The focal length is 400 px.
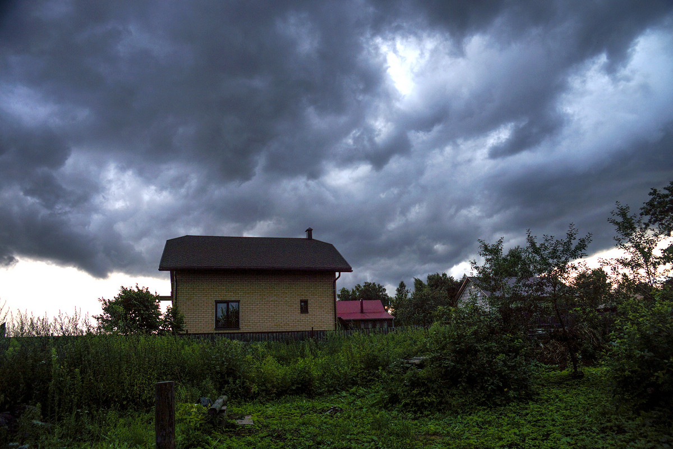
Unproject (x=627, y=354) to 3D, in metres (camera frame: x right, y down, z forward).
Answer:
(3.87, 1.73, 5.34)

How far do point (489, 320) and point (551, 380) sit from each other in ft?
6.65

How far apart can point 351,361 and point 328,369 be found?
30.6 inches

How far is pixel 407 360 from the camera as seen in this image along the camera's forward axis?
8773 mm

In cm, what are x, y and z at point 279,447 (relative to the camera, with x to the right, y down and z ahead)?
(-77, 296, 535)

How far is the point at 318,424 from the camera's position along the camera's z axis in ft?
21.5

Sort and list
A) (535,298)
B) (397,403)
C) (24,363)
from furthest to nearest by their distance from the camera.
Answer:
(535,298)
(397,403)
(24,363)

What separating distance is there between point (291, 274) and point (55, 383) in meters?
12.9

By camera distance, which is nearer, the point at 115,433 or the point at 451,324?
the point at 115,433

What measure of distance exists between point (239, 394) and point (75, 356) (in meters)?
3.16

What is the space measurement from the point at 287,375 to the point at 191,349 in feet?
7.86

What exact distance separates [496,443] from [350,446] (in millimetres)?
1859

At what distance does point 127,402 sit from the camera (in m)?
6.72

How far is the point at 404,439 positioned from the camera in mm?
5414

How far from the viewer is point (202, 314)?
17.3m

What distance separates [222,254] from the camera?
18969mm

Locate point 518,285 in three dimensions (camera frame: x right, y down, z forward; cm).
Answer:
(423, 143, 934)

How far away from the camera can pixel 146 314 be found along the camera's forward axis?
45.2ft

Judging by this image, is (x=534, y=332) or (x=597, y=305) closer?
(x=597, y=305)

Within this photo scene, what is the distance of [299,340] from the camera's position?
13.6 m

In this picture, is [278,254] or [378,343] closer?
[378,343]

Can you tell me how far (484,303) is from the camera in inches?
399

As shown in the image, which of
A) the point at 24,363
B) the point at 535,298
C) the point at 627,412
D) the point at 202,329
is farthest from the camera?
the point at 202,329
